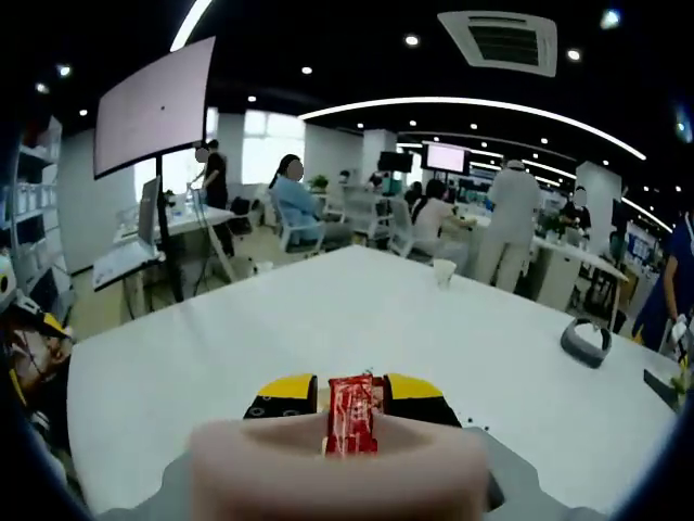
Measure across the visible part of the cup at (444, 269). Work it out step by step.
Actual span: about 8.8 cm
Opposite edges: (444, 259), (444, 287)
Span in the image = 287 - 259 = 28 px
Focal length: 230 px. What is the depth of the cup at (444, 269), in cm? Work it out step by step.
Depth = focal length * actual span / span in the image = 230 * 8.8 / 28 = 72.3 cm
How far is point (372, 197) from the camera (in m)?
2.342
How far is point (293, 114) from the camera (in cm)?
445.5
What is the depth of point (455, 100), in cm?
257.1
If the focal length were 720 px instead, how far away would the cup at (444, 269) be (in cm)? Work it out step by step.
Depth = focal length * actual span / span in the image = 720 * 8.8 / 28 = 226.3 cm
